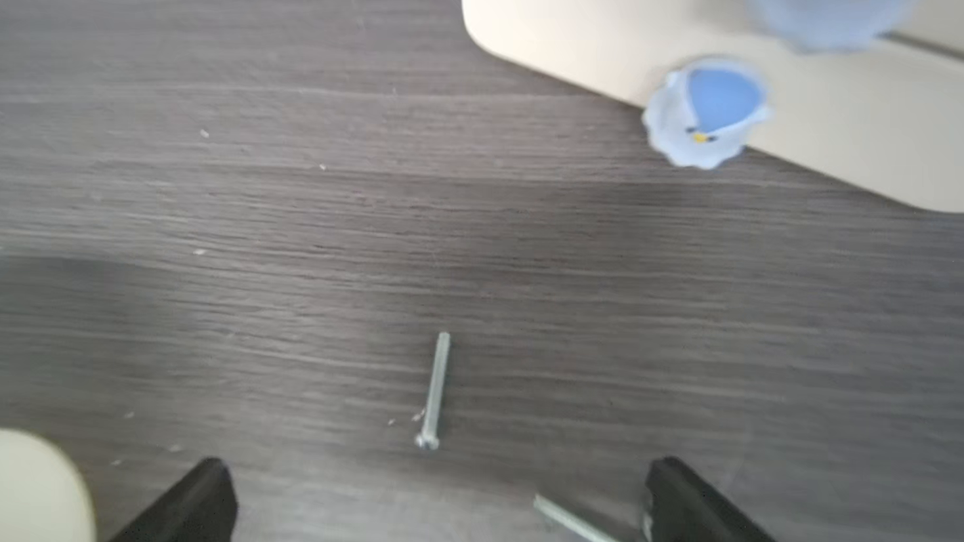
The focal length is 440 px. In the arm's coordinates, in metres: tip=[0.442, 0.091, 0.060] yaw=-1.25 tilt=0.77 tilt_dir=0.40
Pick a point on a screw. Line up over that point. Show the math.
Screw: at (587, 532)
Where the gripper would land: (464, 447)
Offset right in the picture ~ 0.035 m
Offset up in the picture ~ -0.020 m
Picture right, in the arm's axes = (cos(yaw), sin(yaw)) = (cos(-1.25), sin(-1.25)) = (0.315, -0.949)
Picture up, in the arm's axes = (-sin(yaw), cos(yaw)) = (0.949, 0.315)
Move = offset right * picture right + offset up * picture up = 0.035 * (0.315, -0.949) + (-0.020) * (0.949, 0.315) = (-0.008, -0.040) m
Goal = tip + move = (0.442, 0.091) + (-0.008, -0.040) = (0.434, 0.051) m
Length of the move = sqrt((-0.008)**2 + (-0.040)**2) = 0.041 m
Lined up to begin with (within 0.02 m)? 0.041 >= 0.02, so no
